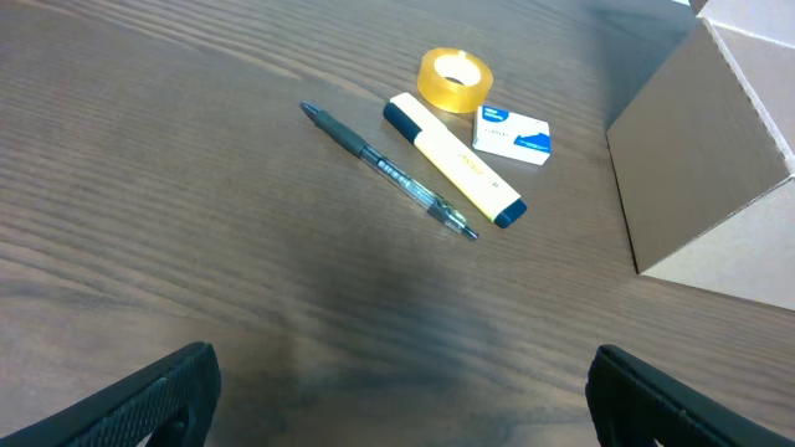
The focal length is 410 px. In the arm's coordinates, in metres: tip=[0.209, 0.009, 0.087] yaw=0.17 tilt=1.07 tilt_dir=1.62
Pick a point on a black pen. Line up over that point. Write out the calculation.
Black pen: at (352, 142)
Spot straight below the gripper: (350, 426)
Error right in the picture: about -0.012 m
Error up in the picture: about 0.160 m
Picture right, in the arm's axes = (cos(yaw), sin(yaw)) = (cos(0.17), sin(0.17)) = (0.986, 0.169)
Picture up, in the arm's axes = (-sin(yaw), cos(yaw)) = (-0.169, 0.986)
Move = error right * picture right + error up * picture up = -0.012 * (0.986, 0.169) + 0.160 * (-0.169, 0.986) = (-0.039, 0.156) m
Target = tip + move = (0.209, 0.009) + (-0.039, 0.156) = (0.170, 0.165) m
Length of the move = sqrt((-0.039)^2 + 0.156^2) = 0.161 m
Lined up already (within 0.02 m)? 0.161 >= 0.02, so no
